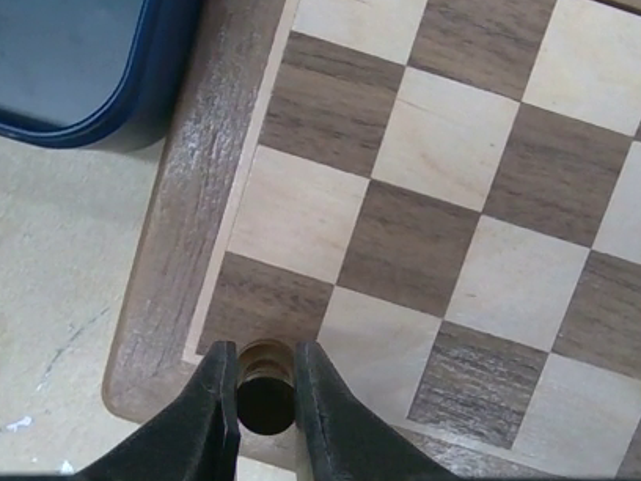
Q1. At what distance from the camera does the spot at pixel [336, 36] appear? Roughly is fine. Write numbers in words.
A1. Eighteen centimetres

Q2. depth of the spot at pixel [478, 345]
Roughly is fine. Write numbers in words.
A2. Nineteen centimetres

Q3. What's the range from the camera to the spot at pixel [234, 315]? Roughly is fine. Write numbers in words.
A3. Eighteen centimetres

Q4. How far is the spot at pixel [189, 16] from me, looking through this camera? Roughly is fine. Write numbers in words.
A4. Seventeen centimetres

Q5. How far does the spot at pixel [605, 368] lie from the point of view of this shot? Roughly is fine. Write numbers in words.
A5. Nineteen centimetres

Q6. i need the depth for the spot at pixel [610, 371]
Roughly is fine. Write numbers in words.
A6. Nineteen centimetres

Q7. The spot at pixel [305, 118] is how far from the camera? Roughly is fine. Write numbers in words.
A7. Eighteen centimetres

